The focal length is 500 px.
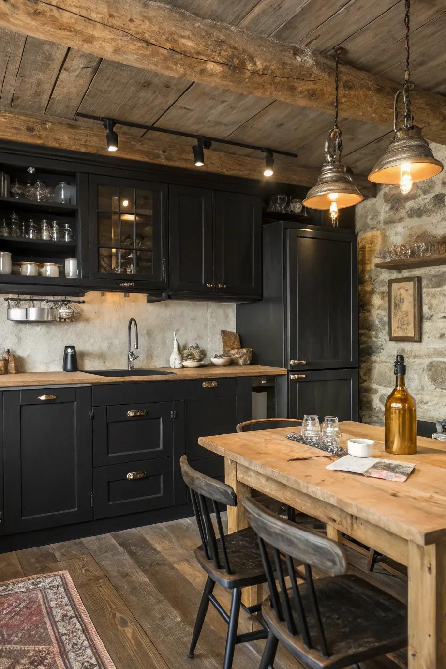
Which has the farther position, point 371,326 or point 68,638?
point 371,326

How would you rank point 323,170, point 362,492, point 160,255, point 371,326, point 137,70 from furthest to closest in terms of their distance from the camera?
point 371,326
point 160,255
point 137,70
point 323,170
point 362,492

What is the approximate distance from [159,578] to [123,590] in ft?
0.69

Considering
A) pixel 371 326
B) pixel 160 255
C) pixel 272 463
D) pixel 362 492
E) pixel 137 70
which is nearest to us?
pixel 362 492

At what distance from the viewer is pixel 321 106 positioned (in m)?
2.87

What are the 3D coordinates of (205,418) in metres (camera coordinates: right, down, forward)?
(-0.13, 0.62, 3.73)

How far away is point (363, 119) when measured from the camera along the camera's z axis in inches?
121

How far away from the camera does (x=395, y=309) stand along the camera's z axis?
4303 millimetres

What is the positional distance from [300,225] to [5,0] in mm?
2681

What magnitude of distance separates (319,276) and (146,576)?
2670mm

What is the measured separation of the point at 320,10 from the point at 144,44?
860 millimetres

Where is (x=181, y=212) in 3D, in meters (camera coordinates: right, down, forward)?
(-0.33, -0.95, 3.92)

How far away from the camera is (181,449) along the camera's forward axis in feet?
11.8

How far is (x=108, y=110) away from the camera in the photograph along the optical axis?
329 cm

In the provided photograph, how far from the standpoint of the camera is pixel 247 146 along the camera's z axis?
3.88 meters

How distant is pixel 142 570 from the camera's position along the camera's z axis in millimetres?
2765

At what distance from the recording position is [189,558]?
2.91 metres

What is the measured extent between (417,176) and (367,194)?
2468 millimetres

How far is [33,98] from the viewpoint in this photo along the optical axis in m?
3.13

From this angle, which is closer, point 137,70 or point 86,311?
point 137,70

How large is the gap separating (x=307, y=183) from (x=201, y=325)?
1.56 m

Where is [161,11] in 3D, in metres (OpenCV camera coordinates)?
(-0.28, -1.45, 2.28)
